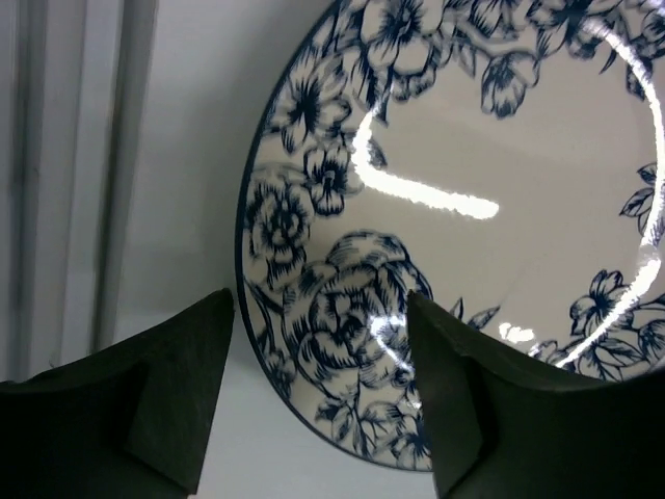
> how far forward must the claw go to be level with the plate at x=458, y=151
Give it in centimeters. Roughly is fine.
4cm
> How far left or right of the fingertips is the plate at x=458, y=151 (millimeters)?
Right 51mm
